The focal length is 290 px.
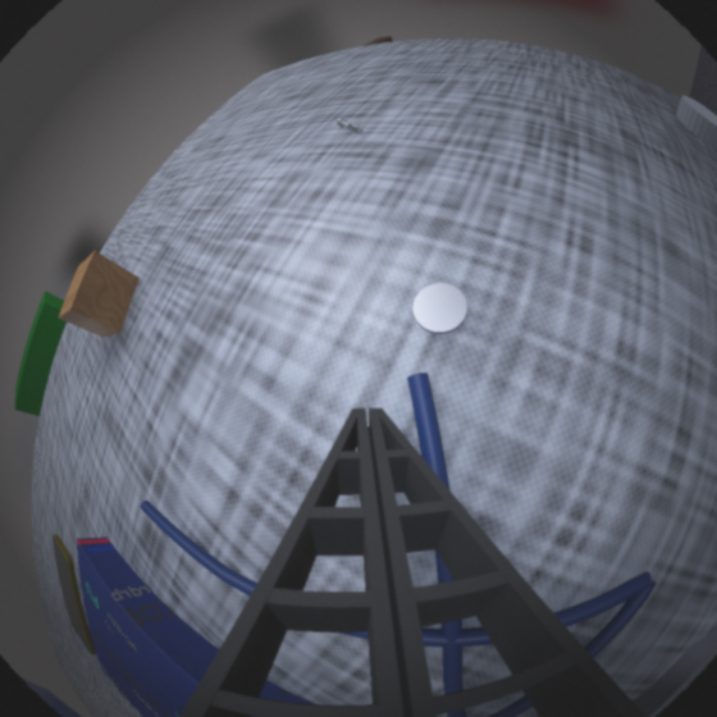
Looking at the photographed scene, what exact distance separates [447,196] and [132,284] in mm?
224

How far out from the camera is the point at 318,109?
17.2 centimetres

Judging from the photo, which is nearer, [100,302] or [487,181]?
[487,181]

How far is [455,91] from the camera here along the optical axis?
0.131 m

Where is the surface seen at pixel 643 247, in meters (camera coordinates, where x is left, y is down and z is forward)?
(-0.114, -0.044, 0.069)

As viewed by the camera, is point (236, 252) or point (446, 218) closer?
point (446, 218)

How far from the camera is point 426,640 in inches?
2.14

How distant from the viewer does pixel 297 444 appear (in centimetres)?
9.4

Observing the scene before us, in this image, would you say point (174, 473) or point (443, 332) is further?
point (174, 473)

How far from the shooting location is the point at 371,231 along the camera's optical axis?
0.362 ft

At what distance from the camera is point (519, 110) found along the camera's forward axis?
0.109 meters

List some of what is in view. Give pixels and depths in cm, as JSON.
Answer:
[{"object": "coin", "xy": [439, 309], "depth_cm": 8.9}, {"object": "block", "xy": [99, 296], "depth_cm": 14.5}, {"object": "bolt", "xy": [345, 124], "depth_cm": 14.1}]

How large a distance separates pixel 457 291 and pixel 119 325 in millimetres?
224

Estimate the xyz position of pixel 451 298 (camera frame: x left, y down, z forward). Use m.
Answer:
(-0.030, -0.019, 0.089)

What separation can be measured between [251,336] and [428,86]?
0.707ft

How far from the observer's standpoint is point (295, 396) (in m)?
0.099

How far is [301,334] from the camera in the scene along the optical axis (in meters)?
0.106

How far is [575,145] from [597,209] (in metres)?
0.052
